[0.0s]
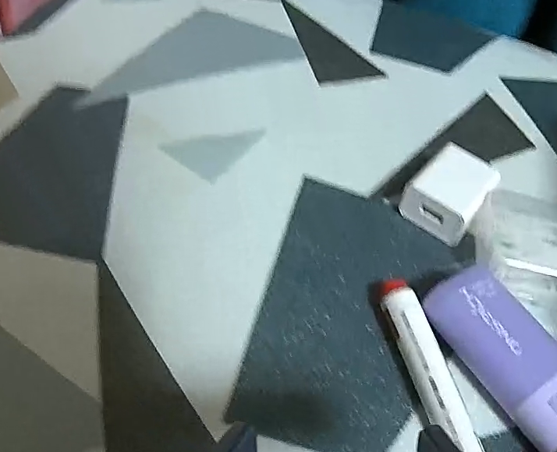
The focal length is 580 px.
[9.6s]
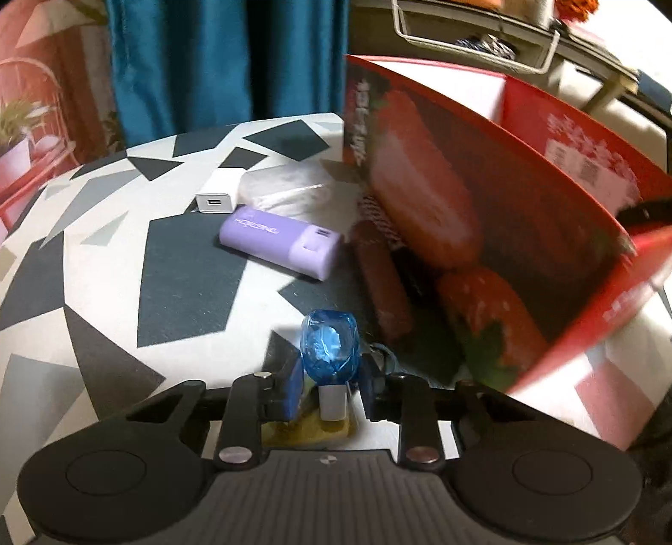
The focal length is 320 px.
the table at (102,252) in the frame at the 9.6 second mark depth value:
24 cm
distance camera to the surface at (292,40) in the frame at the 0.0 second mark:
43 cm
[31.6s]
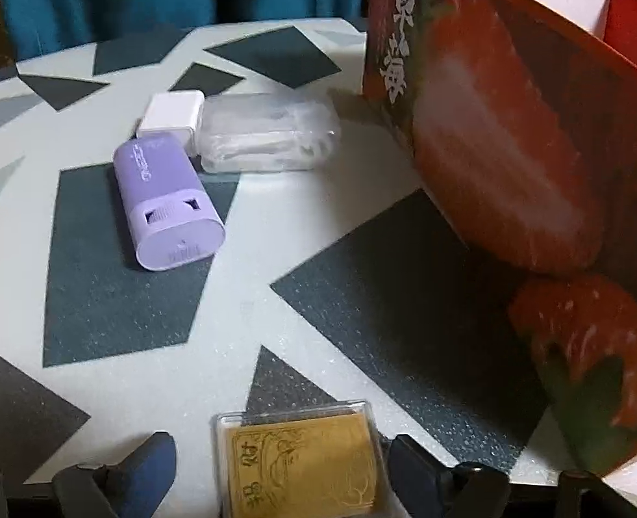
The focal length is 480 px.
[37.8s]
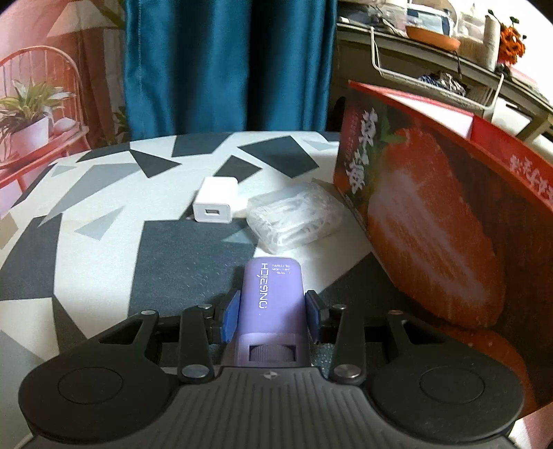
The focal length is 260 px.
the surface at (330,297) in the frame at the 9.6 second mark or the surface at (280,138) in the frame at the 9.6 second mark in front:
the surface at (330,297) in the frame at the 9.6 second mark
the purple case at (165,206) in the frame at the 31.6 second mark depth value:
22 cm
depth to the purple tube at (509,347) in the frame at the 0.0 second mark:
23 cm
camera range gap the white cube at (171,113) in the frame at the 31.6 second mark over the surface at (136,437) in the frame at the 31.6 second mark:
12 cm
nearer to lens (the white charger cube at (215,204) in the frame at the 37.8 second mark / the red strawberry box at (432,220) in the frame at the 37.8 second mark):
the red strawberry box
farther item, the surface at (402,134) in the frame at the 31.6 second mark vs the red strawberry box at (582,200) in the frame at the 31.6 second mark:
the surface at (402,134) in the frame at the 31.6 second mark
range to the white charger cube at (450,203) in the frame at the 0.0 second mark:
29 cm
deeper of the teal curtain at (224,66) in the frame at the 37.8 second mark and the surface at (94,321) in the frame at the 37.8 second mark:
the teal curtain at (224,66) in the frame at the 37.8 second mark
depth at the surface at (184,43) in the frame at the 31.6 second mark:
44 cm
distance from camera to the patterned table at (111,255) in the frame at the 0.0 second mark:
28 cm
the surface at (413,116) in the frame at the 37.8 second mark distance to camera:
15 cm
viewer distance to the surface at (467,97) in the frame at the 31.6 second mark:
21 cm
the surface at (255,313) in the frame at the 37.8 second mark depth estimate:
13 cm
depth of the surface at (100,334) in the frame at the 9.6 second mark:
18 cm
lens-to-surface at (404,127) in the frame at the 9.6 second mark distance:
20 cm
